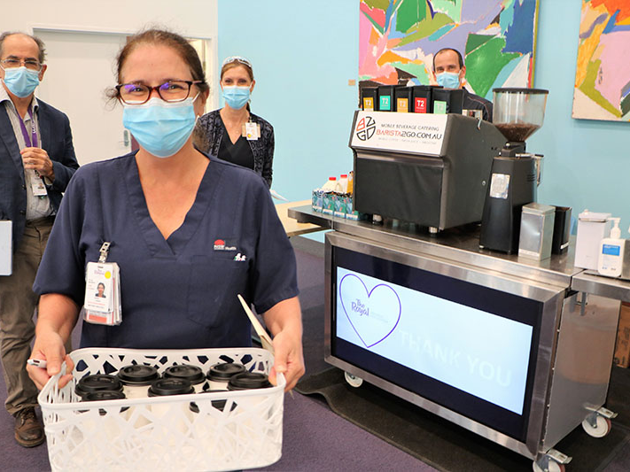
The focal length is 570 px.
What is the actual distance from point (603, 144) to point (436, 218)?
1761mm

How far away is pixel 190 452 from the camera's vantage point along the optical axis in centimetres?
95

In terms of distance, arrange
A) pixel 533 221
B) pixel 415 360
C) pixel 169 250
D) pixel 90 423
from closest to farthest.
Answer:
pixel 90 423 < pixel 169 250 < pixel 533 221 < pixel 415 360

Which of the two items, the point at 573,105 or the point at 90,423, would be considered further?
the point at 573,105

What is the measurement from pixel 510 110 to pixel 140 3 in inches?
202

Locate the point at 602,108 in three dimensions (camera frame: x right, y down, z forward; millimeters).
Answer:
(1709, -759, 3343)

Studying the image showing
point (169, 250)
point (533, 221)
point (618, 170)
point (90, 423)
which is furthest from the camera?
point (618, 170)

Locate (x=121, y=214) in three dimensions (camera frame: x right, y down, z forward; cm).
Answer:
(-42, -5, 125)

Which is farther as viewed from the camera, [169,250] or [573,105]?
[573,105]

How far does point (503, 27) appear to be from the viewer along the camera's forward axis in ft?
12.2

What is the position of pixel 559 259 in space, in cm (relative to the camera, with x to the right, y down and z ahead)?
(91, 9, 210)

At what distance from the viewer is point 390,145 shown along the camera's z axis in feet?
7.77

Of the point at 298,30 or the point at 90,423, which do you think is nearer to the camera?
the point at 90,423

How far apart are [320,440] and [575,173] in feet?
7.70

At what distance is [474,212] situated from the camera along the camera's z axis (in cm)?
241

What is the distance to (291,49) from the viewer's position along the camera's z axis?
568 cm

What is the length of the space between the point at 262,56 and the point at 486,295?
4669mm

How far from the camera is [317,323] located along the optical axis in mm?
3752

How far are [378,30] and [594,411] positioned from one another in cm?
339

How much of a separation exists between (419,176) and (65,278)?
4.83ft

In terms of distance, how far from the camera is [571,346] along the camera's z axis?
2067 millimetres

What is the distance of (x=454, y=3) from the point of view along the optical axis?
13.2ft

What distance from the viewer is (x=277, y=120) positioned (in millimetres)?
6035
